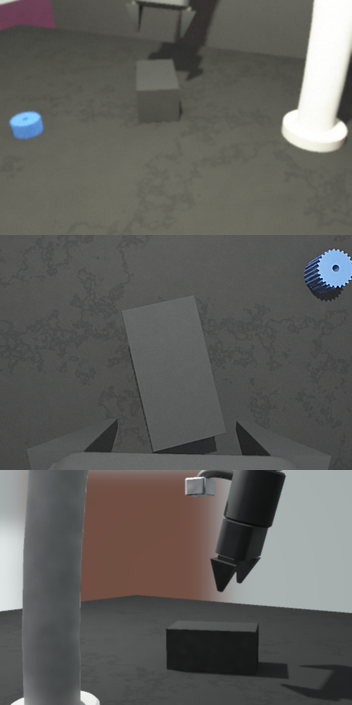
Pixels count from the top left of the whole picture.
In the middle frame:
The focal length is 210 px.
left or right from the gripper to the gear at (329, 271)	right
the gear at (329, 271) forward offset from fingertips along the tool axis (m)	0.145
